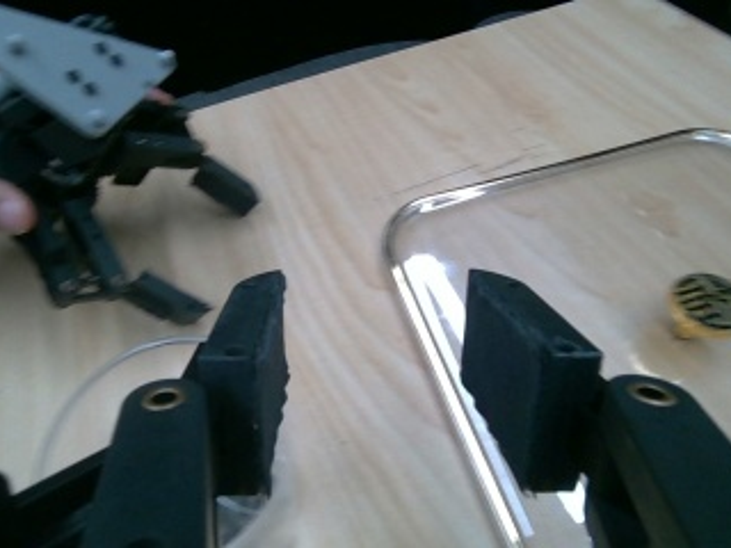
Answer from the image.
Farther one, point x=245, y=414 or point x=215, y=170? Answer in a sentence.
I think point x=215, y=170.
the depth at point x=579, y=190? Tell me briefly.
Estimated at 0.314 meters.
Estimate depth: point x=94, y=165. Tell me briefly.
Estimated at 0.235 meters.
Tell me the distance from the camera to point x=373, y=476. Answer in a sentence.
Its depth is about 0.216 meters.
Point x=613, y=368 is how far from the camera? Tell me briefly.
0.243 meters from the camera.
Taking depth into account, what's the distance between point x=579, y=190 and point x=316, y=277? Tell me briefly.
About 0.171 meters, straight-line.
